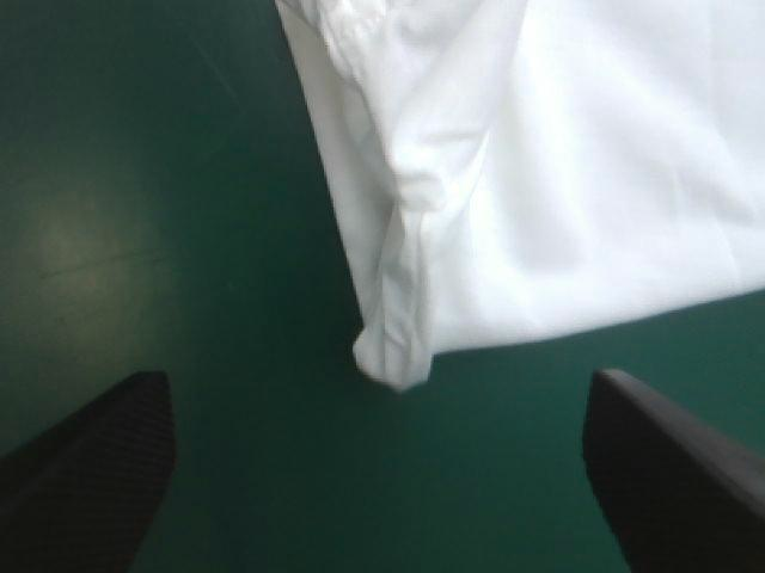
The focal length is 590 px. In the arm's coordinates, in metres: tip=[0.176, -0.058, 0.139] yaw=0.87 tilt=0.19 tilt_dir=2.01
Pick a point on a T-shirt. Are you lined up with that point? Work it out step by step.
T-shirt: pixel (395, 359)
Going straight down, the gripper lands at: (367, 330)
Error right in the picture ≈ 0.007 m
Error up in the picture ≈ -0.008 m
Picture right, in the arm's axes = (cos(yaw), sin(yaw)) = (cos(0.87), sin(0.87)) = (0.645, 0.764)
Picture up, in the arm's axes = (-sin(yaw), cos(yaw)) = (-0.764, 0.645)
Move = error right × picture right + error up × picture up = 0.007 × (0.645, 0.764) + (-0.008) × (-0.764, 0.645) = (0.011, 0.000) m
Target = tip + move = (0.176, -0.058) + (0.011, 0.000) = (0.187, -0.058) m
Distance to move = √(0.011² + 0.000²) = 0.011 m
Lined up (within 0.02 m)? 0.011 < 0.02, so yes
